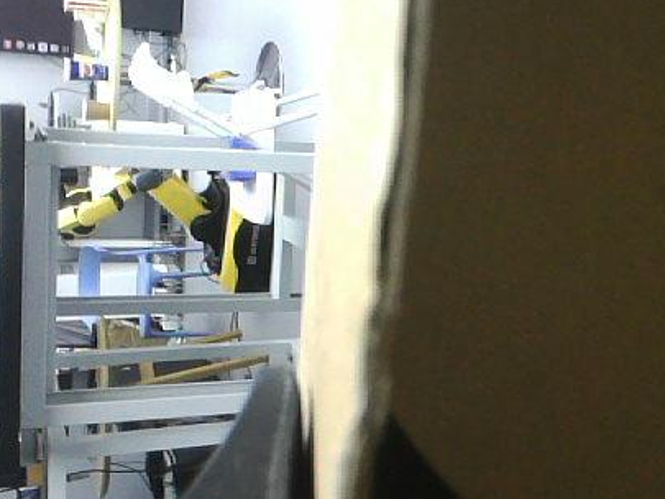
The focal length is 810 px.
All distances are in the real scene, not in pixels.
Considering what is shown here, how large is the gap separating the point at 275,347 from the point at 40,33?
3.312 meters

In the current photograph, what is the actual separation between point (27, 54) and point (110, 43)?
2.480 meters

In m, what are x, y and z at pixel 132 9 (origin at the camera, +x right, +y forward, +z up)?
(-1.322, 5.264, 1.591)

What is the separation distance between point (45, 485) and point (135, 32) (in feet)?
13.366

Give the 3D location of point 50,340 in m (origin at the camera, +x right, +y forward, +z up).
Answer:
(-0.587, 1.683, -0.189)

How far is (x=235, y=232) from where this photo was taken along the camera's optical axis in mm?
3411

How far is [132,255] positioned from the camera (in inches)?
178.21

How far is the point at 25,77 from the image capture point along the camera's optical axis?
205.84 inches

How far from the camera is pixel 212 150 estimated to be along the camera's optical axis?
1722 mm

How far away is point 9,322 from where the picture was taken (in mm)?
1562

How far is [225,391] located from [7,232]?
23.31 inches

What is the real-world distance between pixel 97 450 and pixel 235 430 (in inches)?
71.47

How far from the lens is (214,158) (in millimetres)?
1719

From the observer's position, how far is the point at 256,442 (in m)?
0.093

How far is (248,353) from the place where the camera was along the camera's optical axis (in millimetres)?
2947

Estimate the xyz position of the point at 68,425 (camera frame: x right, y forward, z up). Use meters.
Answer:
(-0.569, 1.754, -0.379)

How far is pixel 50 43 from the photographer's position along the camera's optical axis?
520.1 cm

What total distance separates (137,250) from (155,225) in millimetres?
745
